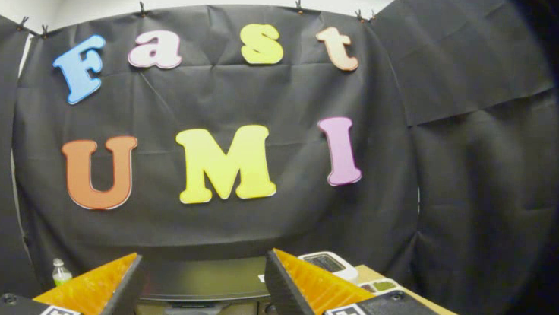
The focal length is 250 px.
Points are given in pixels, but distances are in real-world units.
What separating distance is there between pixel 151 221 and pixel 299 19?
1.337m

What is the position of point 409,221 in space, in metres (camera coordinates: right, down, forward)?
(0.664, 0.333, 1.058)

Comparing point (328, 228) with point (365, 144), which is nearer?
point (328, 228)

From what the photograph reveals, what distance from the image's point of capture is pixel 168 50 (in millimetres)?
903

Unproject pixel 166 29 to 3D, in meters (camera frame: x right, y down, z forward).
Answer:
(-0.472, -0.704, 0.934)

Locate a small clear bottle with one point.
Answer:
[61,272]

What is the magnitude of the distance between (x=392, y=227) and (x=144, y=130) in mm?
1152

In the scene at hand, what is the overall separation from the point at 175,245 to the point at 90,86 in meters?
0.814

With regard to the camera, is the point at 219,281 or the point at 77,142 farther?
the point at 77,142

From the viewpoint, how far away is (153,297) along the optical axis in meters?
0.363

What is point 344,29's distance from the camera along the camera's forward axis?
1.225 meters

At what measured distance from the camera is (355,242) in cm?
97.6

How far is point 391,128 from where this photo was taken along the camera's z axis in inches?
44.10

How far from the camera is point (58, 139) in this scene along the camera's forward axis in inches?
26.65

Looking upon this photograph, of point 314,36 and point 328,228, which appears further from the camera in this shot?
point 314,36

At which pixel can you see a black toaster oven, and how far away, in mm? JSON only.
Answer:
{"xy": [206, 307], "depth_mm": 374}

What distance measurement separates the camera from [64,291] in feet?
0.203

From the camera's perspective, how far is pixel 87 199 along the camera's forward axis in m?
0.672

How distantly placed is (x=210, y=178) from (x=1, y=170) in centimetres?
84.5
